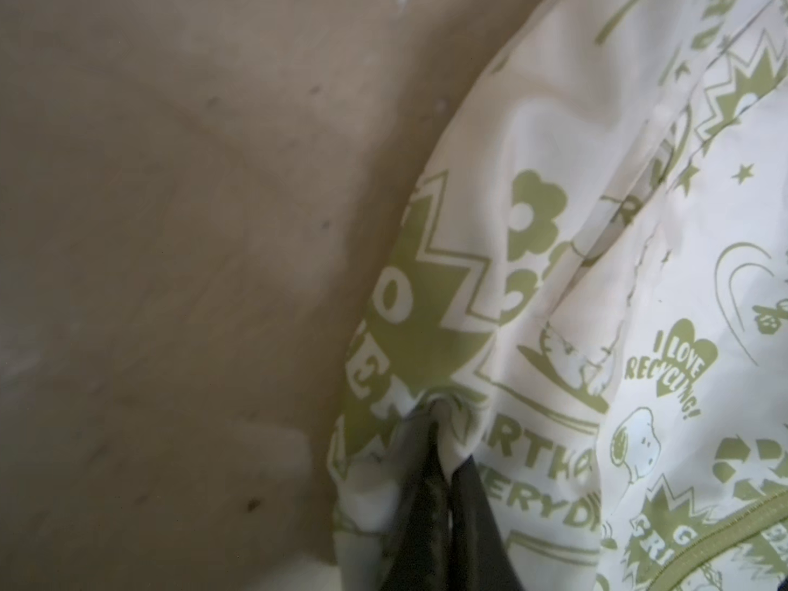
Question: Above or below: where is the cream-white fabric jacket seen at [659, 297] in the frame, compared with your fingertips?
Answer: In the frame, the cream-white fabric jacket seen at [659, 297] is above the fingertips.

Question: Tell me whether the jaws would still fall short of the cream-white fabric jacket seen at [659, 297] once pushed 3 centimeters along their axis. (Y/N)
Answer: Y

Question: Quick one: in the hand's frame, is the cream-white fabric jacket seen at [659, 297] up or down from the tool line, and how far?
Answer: It's 2.2 centimeters up in the gripper's frame.

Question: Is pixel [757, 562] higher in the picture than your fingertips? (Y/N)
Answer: N.

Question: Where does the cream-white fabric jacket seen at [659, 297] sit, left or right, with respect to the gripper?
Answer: The cream-white fabric jacket seen at [659, 297]? right.

